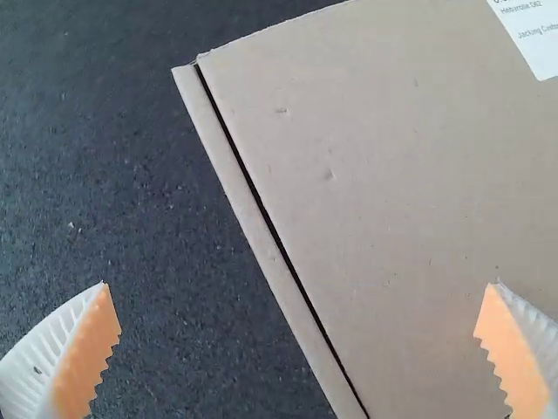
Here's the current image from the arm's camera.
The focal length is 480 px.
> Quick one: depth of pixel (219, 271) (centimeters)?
20.2 cm.
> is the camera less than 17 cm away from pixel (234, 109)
yes
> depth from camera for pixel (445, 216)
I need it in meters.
0.124 m from the camera.
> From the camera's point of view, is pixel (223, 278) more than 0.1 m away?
yes
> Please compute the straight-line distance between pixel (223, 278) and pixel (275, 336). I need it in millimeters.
Best guess: 33 mm.
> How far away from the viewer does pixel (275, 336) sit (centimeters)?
Depth: 19.7 cm.
